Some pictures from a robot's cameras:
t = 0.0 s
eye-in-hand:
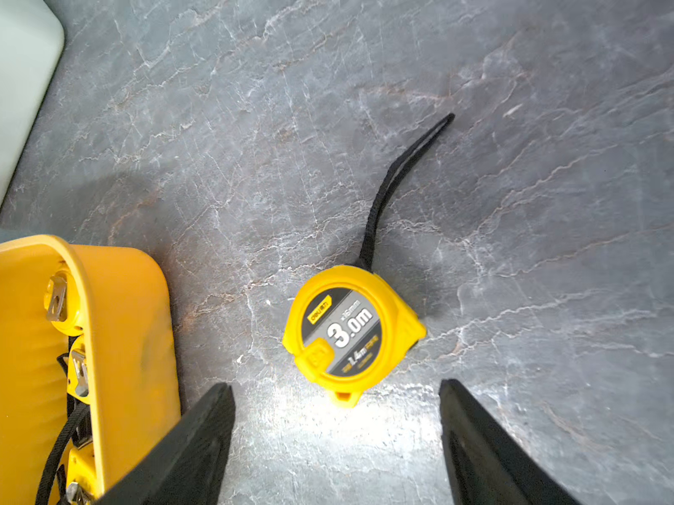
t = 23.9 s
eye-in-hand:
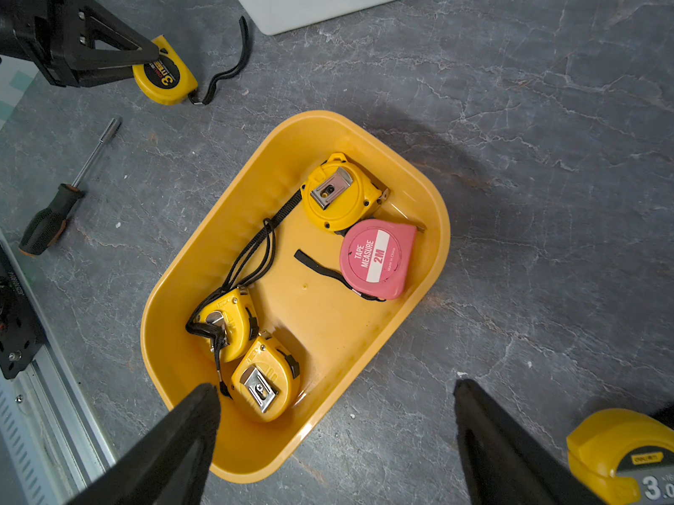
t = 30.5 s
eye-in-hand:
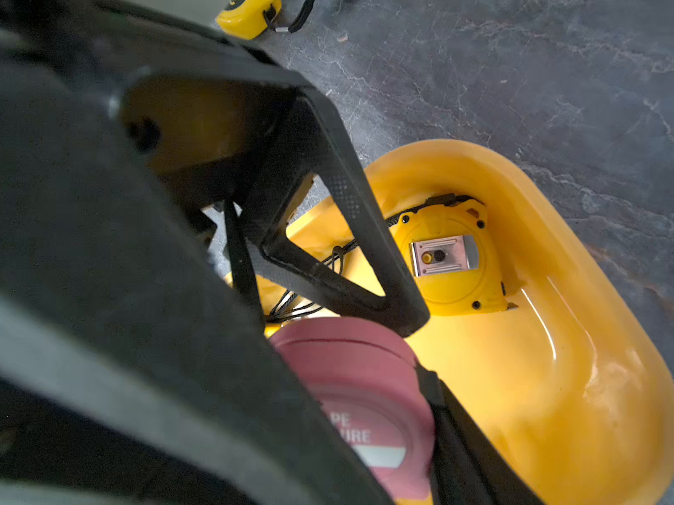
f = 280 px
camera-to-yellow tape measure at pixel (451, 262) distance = 15.8 centimeters
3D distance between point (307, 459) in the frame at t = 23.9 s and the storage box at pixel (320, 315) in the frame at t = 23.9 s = 11.4 centimeters
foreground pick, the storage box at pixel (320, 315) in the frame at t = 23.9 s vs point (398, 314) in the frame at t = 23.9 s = Point (398, 314) in the frame at t = 23.9 s
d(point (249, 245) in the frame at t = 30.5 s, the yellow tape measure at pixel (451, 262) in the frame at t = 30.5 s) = 10.9 centimeters
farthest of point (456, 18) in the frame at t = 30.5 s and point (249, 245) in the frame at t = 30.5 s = Point (456, 18) in the frame at t = 30.5 s
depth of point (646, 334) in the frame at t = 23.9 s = 19.6 centimeters
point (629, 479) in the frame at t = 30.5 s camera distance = 10.8 centimeters
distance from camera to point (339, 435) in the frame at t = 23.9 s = 24.3 centimeters
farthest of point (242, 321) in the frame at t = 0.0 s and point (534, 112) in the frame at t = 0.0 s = Point (242, 321) in the frame at t = 0.0 s
